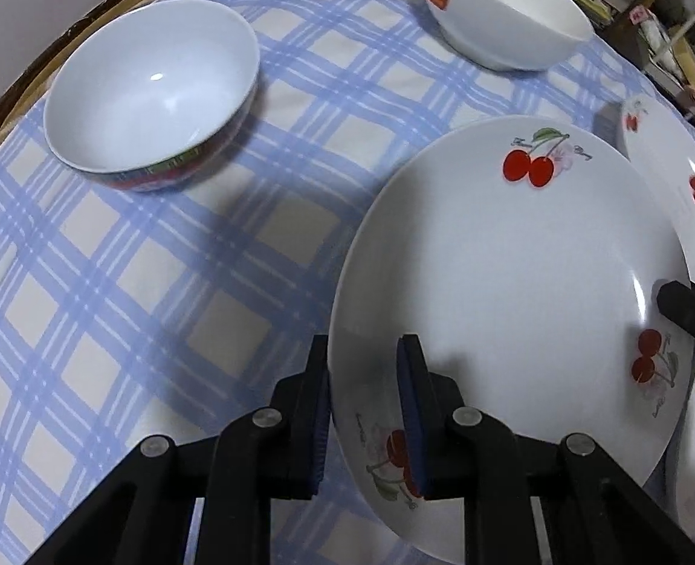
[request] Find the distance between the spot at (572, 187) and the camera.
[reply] approximately 147 millimeters
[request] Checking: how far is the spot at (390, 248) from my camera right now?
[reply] approximately 126 millimeters
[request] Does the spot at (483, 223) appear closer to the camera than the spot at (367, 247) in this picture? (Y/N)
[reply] N
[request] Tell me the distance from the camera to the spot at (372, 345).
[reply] approximately 123 millimeters
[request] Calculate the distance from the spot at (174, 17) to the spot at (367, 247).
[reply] approximately 168 millimeters
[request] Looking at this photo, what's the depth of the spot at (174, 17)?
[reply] approximately 147 millimeters
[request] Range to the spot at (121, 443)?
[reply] approximately 138 millimeters
